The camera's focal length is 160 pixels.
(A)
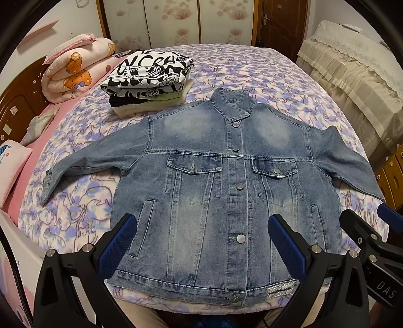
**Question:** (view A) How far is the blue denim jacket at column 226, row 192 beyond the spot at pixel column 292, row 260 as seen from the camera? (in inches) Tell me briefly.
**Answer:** by 9.7 inches

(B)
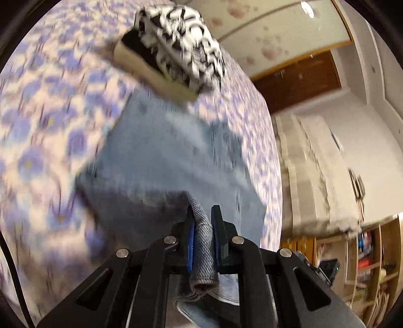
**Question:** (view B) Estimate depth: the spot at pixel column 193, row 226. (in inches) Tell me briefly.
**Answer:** It's roughly 3.7 inches from the lens.

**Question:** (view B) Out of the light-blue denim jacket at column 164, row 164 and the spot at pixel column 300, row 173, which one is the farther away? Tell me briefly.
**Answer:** The spot at pixel column 300, row 173 is more distant.

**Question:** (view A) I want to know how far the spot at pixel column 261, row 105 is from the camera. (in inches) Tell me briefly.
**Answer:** About 18.1 inches.

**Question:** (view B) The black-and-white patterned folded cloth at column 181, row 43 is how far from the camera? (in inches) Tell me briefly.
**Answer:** Somewhere near 10.6 inches.

